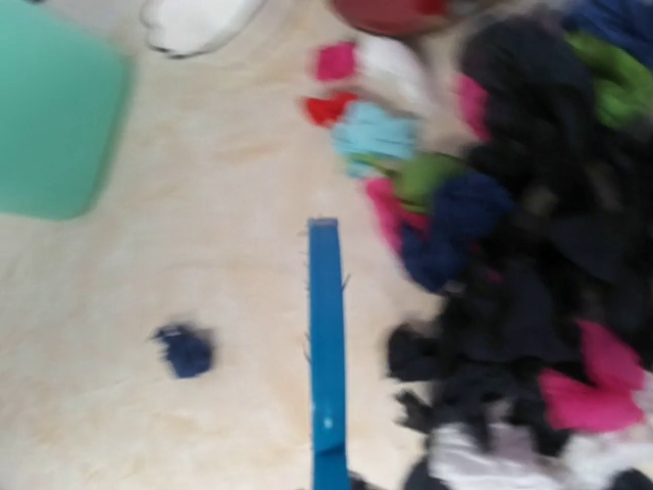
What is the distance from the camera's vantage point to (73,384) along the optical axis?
452 millimetres

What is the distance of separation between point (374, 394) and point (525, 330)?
0.331 feet

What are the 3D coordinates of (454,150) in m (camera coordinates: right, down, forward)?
(0.069, -0.049, 0.261)

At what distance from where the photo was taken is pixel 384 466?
0.259m

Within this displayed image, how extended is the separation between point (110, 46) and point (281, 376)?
13.57 inches

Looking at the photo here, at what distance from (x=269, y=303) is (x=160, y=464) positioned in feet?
0.531

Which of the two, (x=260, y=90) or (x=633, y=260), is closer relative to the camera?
(x=633, y=260)

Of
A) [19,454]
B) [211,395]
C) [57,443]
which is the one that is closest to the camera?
[211,395]

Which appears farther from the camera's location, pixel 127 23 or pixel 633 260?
pixel 127 23

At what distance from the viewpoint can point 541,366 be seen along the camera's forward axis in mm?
198

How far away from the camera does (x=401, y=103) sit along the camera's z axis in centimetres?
28.4

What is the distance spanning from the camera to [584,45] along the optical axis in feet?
0.660

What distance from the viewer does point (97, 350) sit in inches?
17.05

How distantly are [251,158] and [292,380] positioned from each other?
149mm

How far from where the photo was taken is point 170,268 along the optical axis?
38.5 cm

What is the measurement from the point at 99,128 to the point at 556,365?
0.413 m

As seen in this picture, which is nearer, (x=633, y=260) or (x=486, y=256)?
(x=633, y=260)

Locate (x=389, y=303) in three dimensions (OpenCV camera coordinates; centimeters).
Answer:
(3.6, 3.1, 27.2)

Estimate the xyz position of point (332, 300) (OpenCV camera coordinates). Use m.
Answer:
(0.003, 0.015, 0.139)

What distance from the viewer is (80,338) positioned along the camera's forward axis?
0.454m

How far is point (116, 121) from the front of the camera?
1.490 ft

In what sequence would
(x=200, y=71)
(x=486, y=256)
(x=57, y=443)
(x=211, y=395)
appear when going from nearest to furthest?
(x=486, y=256) < (x=211, y=395) < (x=200, y=71) < (x=57, y=443)

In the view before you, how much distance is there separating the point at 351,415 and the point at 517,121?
17.3 centimetres
